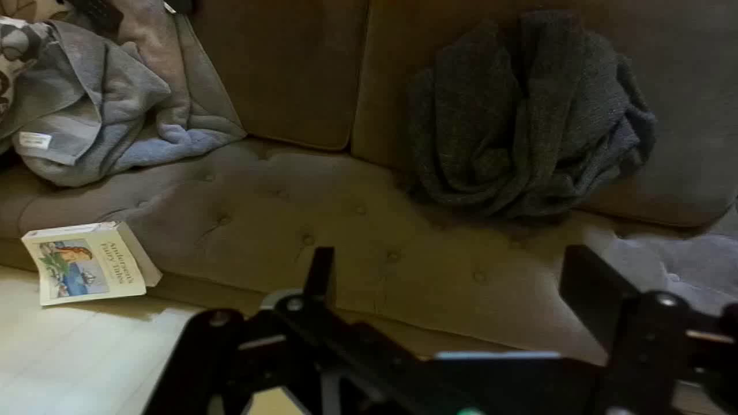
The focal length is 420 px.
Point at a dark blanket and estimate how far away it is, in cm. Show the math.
Location: (527, 121)
Edge pixels: (406, 121), (649, 108)
Size in pixels = sqrt((649 - 406)**2 + (121 - 108)**2) = 243 px
Real size ~ 40.7 cm
Depth = focal length * real size / size in pixels = 420 * 40.7 / 243 = 70.3 cm
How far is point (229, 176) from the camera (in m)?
0.870
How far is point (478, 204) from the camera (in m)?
0.790
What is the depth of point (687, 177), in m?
0.796
